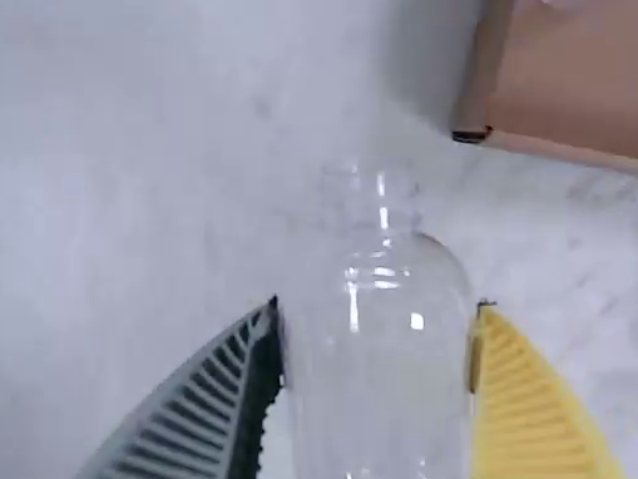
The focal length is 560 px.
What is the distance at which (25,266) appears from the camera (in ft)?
0.816

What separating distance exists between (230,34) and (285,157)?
0.054 m

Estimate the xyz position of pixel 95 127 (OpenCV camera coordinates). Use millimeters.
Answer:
(-92, -46, 239)

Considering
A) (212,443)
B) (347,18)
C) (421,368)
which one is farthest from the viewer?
(347,18)

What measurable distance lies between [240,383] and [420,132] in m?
0.159

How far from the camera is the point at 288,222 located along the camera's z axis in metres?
0.243

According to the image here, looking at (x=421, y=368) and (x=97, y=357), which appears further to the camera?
(x=97, y=357)

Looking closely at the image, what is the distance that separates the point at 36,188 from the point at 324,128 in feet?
0.403

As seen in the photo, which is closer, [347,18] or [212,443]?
[212,443]

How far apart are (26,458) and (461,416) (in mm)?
220

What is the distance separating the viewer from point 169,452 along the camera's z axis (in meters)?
0.089

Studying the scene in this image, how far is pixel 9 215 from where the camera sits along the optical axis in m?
0.246

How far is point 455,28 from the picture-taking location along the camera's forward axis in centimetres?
23.0

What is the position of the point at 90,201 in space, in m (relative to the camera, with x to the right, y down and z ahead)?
(-0.096, -0.016, 0.244)

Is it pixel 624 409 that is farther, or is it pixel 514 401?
pixel 624 409

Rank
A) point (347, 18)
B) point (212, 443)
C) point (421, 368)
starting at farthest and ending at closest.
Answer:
point (347, 18)
point (421, 368)
point (212, 443)

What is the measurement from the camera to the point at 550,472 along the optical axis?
3.27 inches

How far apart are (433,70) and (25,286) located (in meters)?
0.196

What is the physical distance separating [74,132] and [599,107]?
0.219 metres

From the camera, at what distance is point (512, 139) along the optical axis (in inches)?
7.69

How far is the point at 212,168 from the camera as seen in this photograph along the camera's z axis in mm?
240

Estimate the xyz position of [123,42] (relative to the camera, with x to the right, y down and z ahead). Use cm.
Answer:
(-7.9, -8.0, 23.3)

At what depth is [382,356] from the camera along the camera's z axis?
0.387ft
